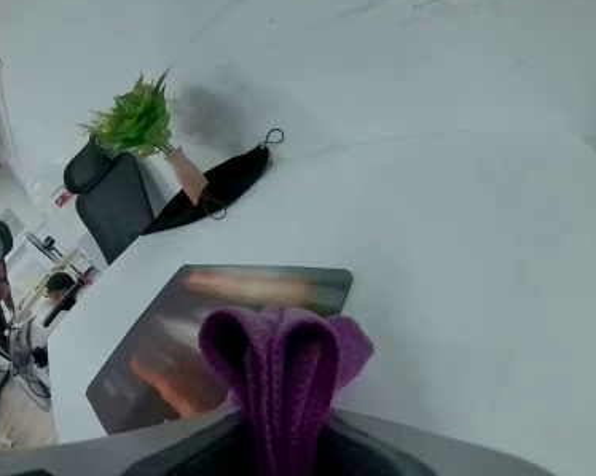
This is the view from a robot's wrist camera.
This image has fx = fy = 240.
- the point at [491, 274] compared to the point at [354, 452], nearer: point at [354, 452]
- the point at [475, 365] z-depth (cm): 10
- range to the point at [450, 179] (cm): 24
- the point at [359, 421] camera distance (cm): 7
